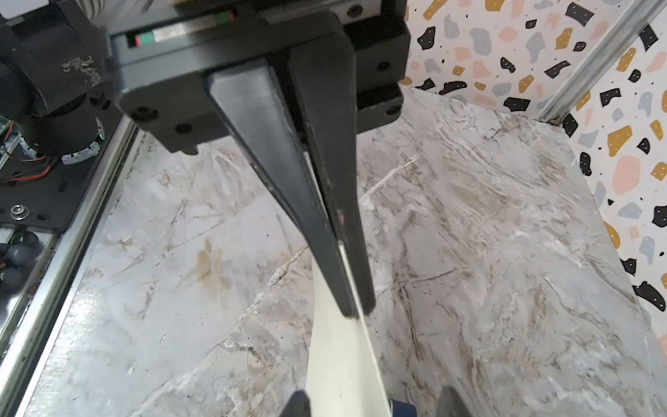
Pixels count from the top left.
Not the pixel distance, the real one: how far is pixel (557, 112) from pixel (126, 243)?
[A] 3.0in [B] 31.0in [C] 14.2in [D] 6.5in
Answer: B
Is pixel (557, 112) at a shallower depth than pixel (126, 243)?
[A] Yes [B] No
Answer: B
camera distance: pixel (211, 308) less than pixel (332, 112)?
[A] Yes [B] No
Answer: B
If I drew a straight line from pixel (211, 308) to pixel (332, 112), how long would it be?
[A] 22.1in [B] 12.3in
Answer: B
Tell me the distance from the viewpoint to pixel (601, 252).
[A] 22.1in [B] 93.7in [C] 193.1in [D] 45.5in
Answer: A
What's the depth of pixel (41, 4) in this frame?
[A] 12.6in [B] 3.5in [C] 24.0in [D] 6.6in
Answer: A
